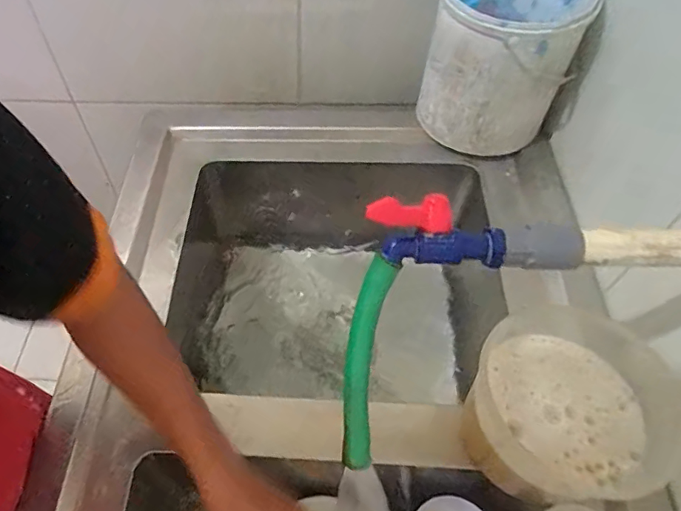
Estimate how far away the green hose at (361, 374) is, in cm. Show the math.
Opposite edges: (380, 254), (350, 469)
True span ≈ 15.9 cm
Apparent span = √((380 − 350)² + (469 − 254)²) = 217 px
Focal length ≈ 500 px
Distance from the camera = focal length × true span / apparent span = 500 × 15.9 / 217 = 36.6 cm
